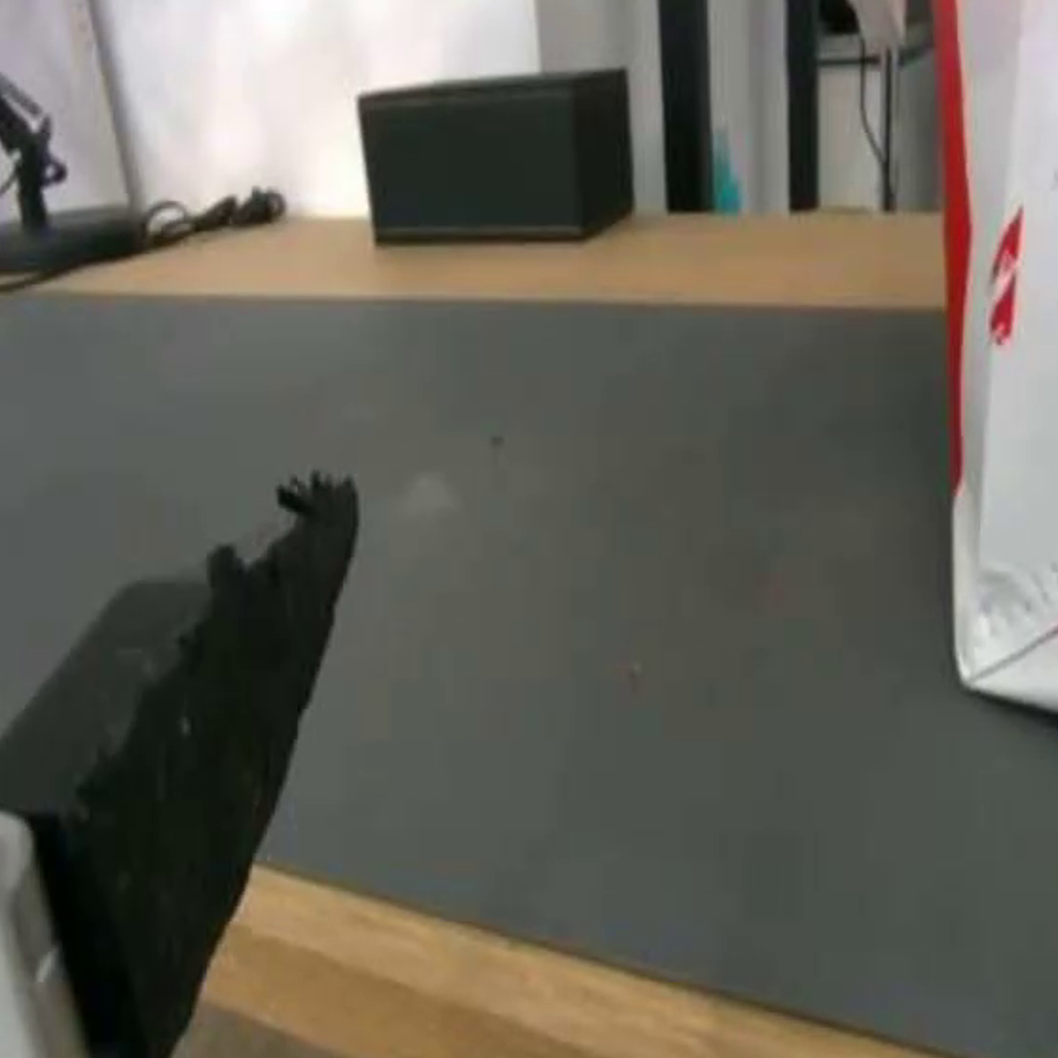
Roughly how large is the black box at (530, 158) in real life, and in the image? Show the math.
True span: about 22.9 cm
Edge pixels: (366, 171), (629, 151)
Span in pixels = sqrt((629 - 366)^2 + (171 - 151)^2) = 264 px
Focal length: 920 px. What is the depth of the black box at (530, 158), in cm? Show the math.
Distance = focal length * true span / span in pixels = 920 * 22.9 / 264 = 79.8 cm
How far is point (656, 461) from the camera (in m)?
0.399
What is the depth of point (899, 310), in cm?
54.2
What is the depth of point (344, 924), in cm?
20.6
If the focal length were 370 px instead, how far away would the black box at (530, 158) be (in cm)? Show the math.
Distance = focal length * true span / span in pixels = 370 * 22.9 / 264 = 32.1 cm
